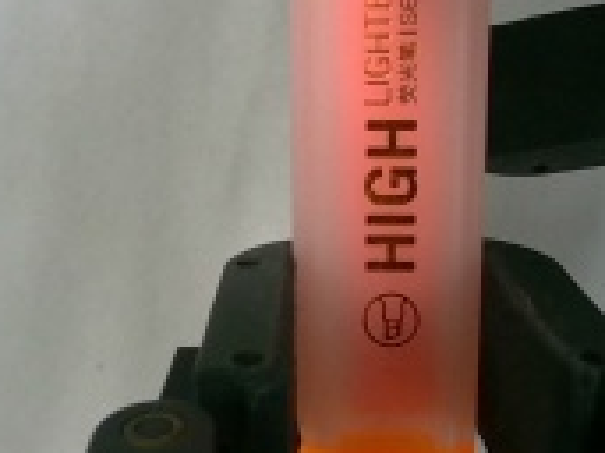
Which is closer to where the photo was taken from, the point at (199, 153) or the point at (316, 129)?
point at (316, 129)
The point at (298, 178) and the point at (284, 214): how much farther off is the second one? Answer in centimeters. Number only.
9.3
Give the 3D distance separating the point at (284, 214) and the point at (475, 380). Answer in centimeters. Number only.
9.6
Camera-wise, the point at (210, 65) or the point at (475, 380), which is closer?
point at (475, 380)
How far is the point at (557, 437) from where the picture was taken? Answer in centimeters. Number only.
7.2
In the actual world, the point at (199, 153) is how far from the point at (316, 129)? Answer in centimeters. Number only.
9.8
